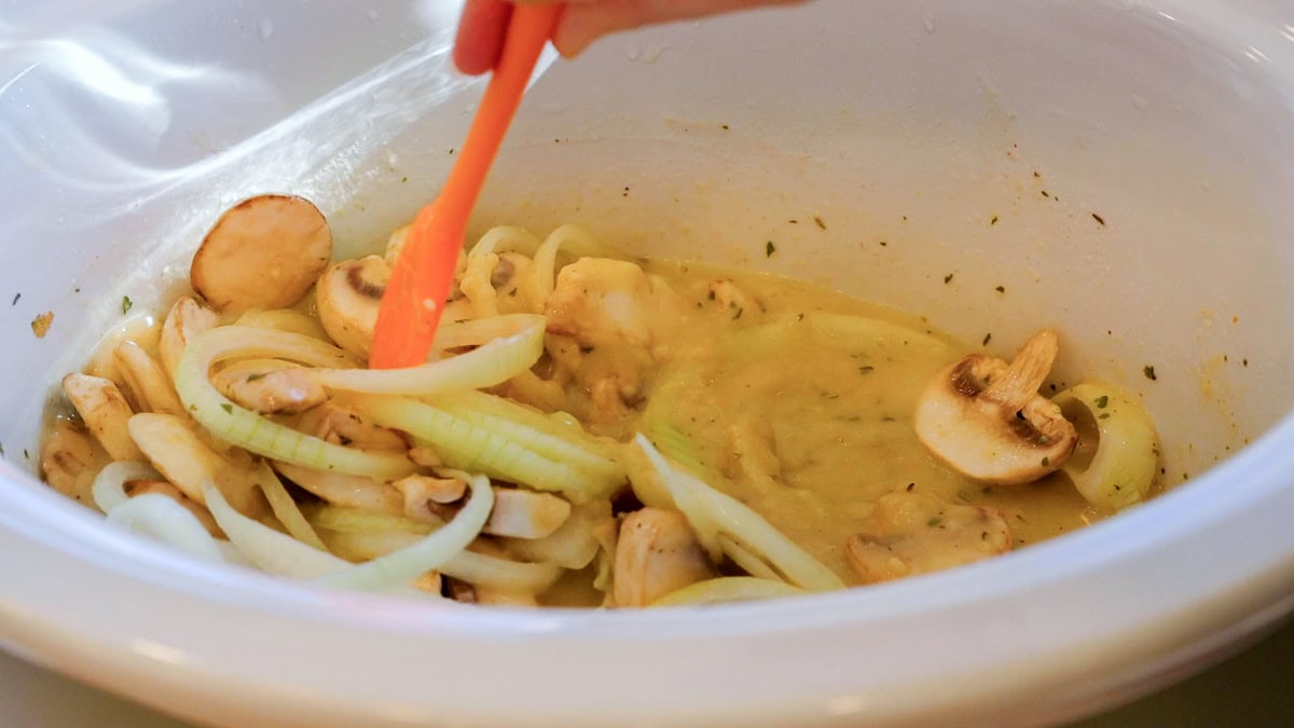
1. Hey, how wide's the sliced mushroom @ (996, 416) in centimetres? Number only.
3.5
